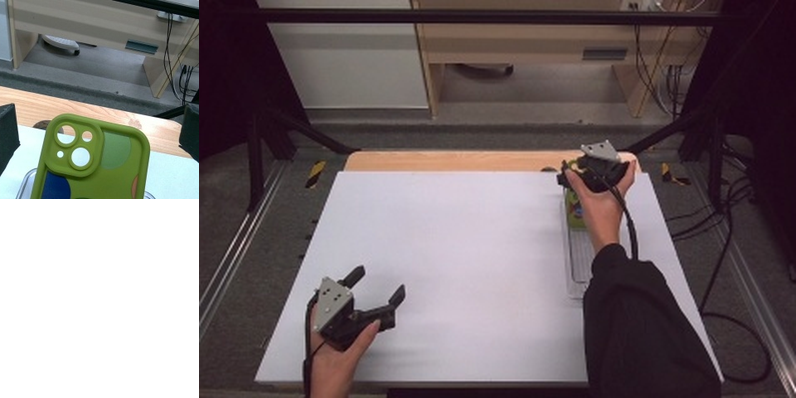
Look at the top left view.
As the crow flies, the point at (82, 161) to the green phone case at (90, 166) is 9.3 centimetres.
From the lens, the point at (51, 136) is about 12.9 centimetres away.
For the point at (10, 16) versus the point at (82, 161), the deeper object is the point at (10, 16).
